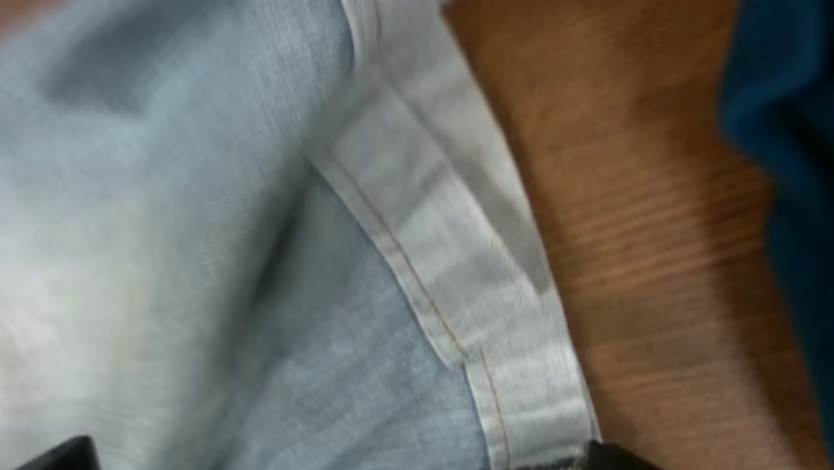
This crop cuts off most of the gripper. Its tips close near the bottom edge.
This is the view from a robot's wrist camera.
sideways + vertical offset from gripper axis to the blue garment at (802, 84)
3.7 in right and 2.4 in up
